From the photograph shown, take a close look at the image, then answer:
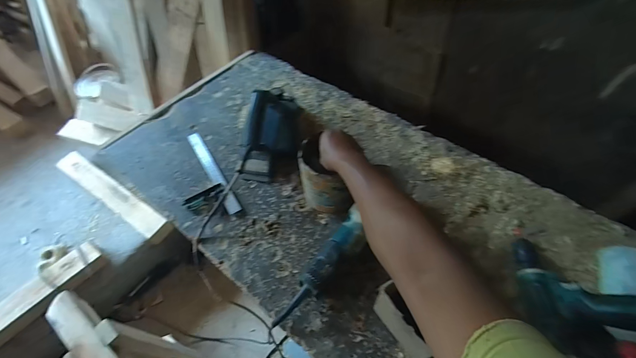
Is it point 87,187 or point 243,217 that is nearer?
point 243,217

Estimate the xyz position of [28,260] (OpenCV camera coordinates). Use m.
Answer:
(-1.113, 0.313, 1.159)

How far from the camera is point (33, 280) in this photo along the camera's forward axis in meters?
1.05

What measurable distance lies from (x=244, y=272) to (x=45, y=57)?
1.60 m

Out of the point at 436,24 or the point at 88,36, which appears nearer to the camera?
the point at 436,24

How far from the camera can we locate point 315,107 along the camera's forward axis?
90.7cm

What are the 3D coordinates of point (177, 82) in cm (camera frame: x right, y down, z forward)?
(-57.1, -39.3, 122.4)

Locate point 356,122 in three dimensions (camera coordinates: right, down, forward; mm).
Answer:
(109, -161, 854)

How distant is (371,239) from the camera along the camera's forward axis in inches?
16.24

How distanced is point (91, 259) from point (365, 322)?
106.2 centimetres

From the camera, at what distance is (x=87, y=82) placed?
1.44 meters

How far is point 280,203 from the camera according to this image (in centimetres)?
70.7

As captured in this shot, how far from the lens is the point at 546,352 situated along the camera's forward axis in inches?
8.75

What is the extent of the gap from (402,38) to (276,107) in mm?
617

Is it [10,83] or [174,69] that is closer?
[174,69]

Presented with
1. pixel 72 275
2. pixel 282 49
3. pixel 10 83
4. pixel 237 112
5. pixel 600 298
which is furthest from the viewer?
pixel 10 83

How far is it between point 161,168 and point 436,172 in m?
0.71

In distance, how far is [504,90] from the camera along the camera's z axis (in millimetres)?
942

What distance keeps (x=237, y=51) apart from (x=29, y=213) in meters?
1.12

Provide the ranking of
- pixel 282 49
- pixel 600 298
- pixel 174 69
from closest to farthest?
1. pixel 600 298
2. pixel 174 69
3. pixel 282 49

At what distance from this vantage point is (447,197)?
0.70m

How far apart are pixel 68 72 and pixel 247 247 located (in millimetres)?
1479

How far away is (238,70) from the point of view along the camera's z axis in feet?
3.39
